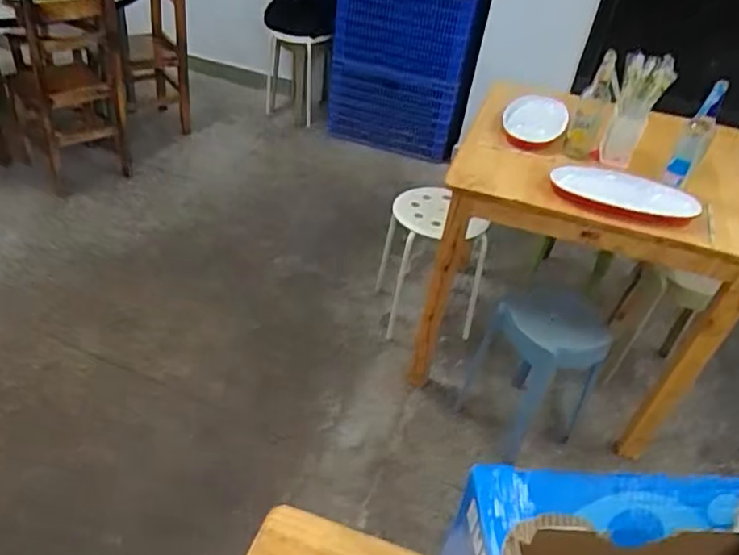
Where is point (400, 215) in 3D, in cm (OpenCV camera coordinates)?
(9.1, -18.4, 190.6)

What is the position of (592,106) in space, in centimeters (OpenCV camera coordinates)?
(53.3, -40.9, 157.0)

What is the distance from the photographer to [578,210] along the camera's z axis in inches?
57.56

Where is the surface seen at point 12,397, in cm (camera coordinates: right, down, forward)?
(-107.4, 36.0, 177.3)

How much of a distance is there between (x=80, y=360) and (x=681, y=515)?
5.872 ft

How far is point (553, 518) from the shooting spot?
0.540 meters

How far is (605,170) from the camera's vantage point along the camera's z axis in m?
1.543

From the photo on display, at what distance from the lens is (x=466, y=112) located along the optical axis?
263.0cm

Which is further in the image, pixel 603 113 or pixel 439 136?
pixel 439 136

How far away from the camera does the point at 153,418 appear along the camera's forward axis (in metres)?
1.800

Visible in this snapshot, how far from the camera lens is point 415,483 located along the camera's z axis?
163.6 centimetres

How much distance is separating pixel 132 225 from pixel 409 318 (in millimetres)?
1272

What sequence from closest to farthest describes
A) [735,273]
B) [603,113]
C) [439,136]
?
[735,273]
[603,113]
[439,136]

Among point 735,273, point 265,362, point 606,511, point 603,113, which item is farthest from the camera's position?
point 265,362

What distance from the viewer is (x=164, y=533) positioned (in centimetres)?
145.1

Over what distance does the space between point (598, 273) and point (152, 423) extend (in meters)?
1.540

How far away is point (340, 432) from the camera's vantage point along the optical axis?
1738 mm

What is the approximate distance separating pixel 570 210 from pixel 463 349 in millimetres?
725

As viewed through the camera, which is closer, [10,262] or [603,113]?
[603,113]

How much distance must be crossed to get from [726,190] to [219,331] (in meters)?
1.528

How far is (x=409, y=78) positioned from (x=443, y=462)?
1769mm

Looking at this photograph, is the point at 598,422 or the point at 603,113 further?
the point at 598,422

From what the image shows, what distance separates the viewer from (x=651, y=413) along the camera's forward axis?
1.741 m
